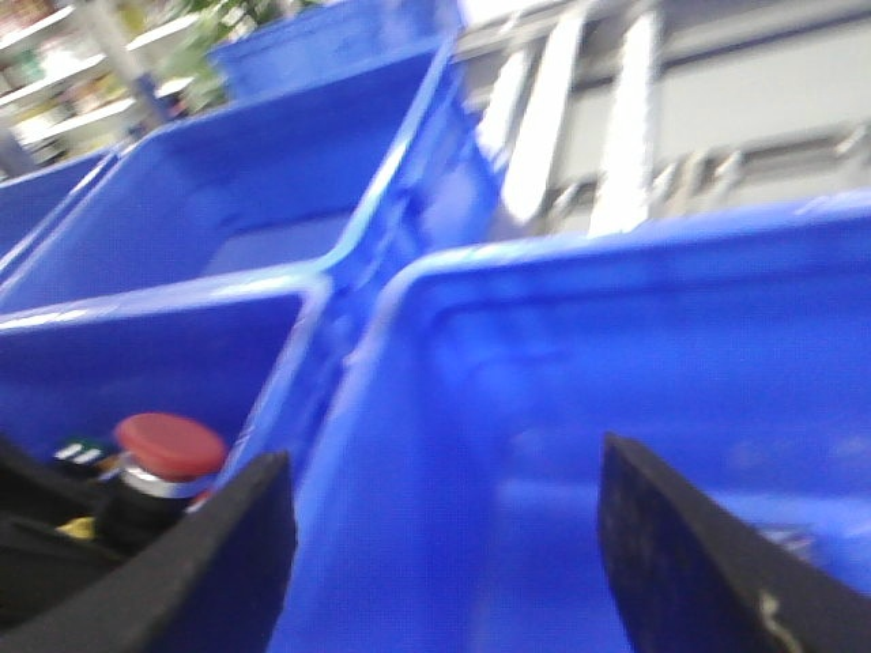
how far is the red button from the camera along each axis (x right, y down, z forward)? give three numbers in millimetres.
[-89, 46, 231]
